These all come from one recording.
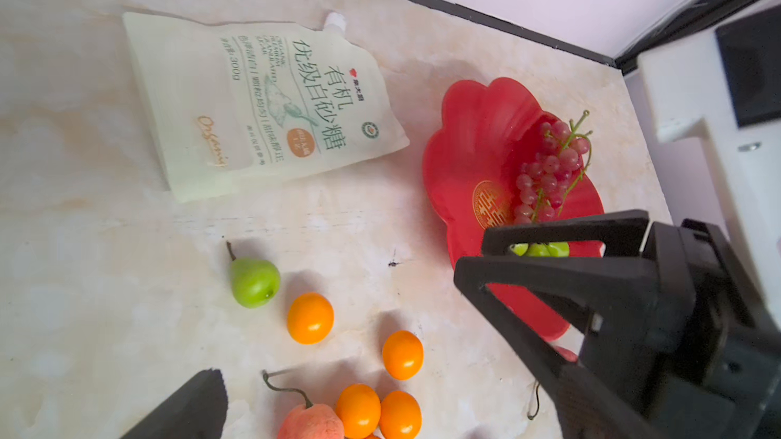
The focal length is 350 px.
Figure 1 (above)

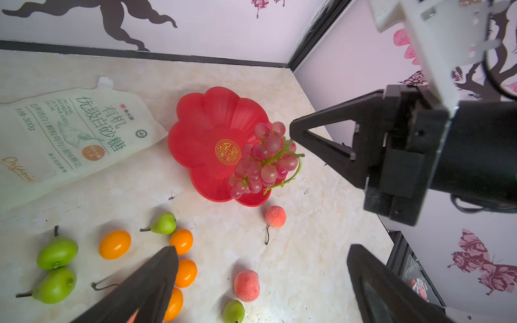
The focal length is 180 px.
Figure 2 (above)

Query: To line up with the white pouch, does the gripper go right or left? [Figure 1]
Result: Left.
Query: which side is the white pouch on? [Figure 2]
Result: Left.
